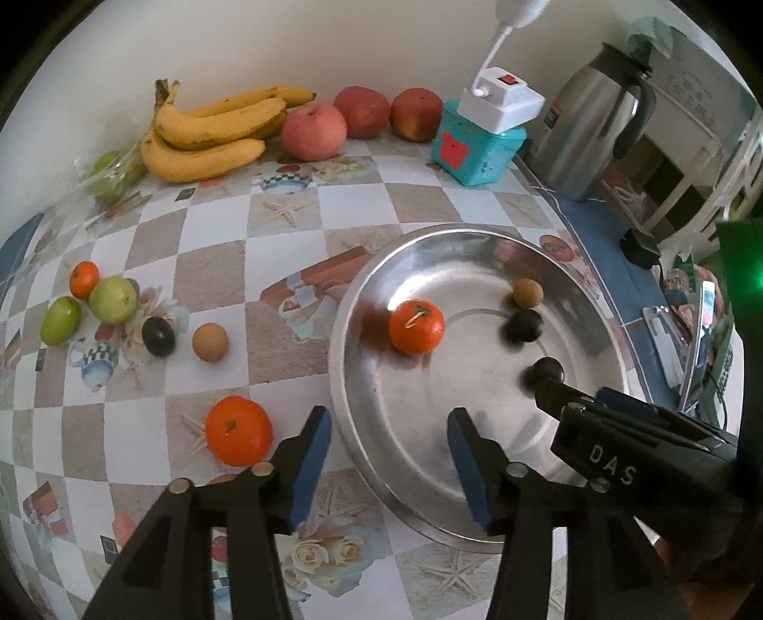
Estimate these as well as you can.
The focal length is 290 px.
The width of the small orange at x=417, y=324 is 4 centimeters.
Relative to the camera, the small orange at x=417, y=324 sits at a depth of 18 centimeters.
